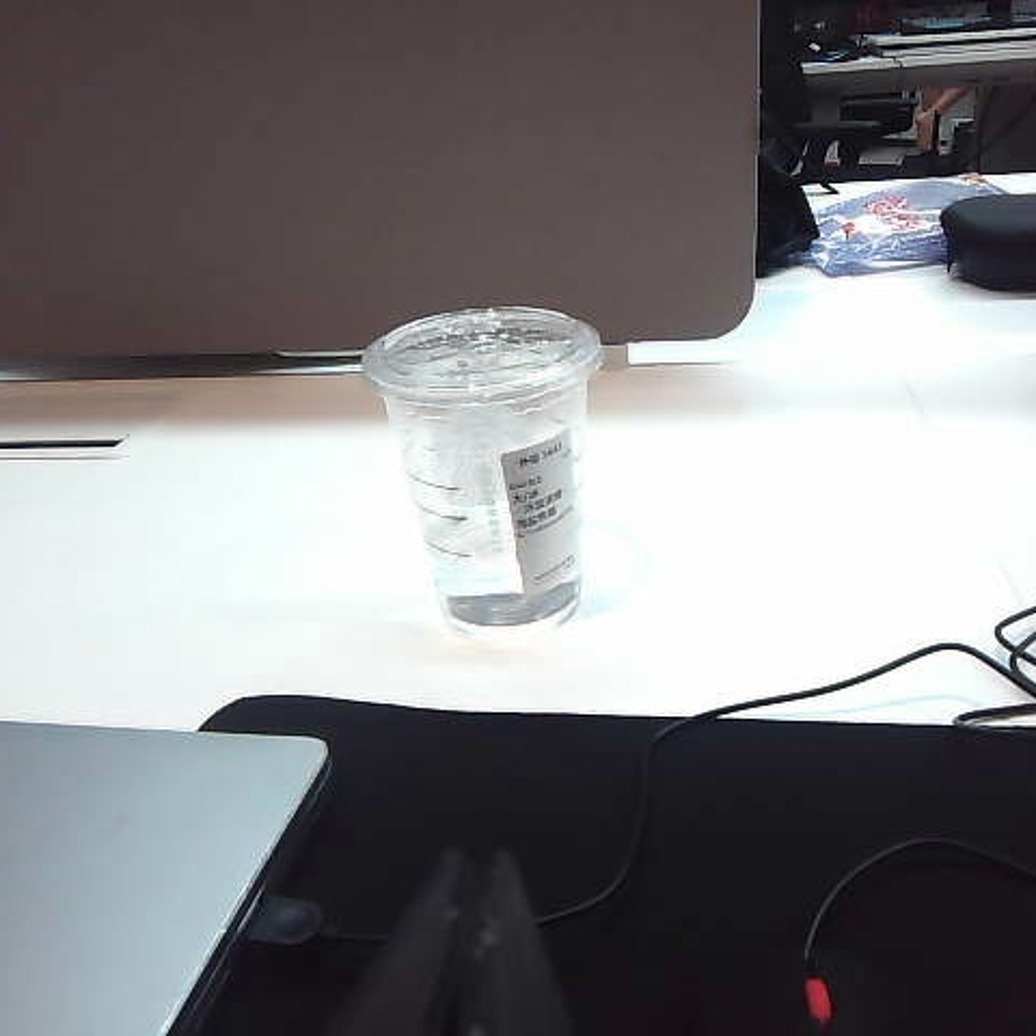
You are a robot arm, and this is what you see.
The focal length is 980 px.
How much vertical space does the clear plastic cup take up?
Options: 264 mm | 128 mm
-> 128 mm
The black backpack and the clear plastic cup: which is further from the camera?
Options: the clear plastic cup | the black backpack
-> the black backpack
